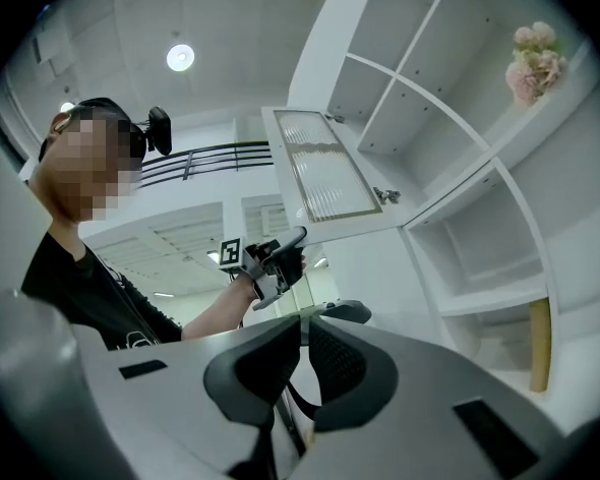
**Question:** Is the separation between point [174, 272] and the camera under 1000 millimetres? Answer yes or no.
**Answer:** no

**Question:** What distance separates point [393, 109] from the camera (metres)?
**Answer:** about 0.344 metres

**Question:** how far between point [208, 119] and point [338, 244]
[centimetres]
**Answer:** about 402.8 centimetres

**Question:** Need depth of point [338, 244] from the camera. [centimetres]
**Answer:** about 137.9 centimetres

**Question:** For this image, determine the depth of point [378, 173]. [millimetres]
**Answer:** about 464 millimetres

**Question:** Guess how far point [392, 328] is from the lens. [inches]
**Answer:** about 31.1 inches

